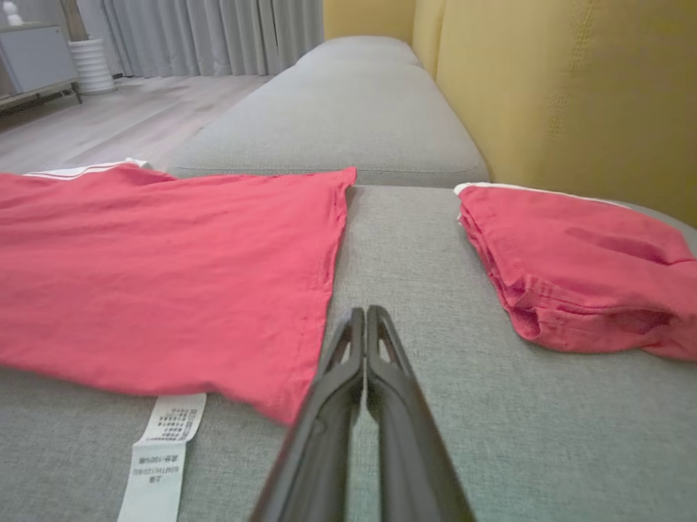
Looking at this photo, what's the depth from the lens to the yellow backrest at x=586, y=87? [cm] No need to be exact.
The camera is 43 centimetres from the yellow backrest at x=586, y=87.
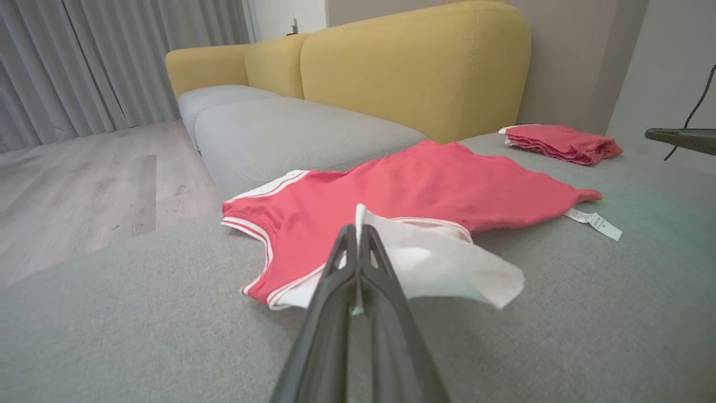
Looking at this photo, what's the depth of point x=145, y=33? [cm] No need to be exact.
The camera is 252 centimetres from point x=145, y=33.
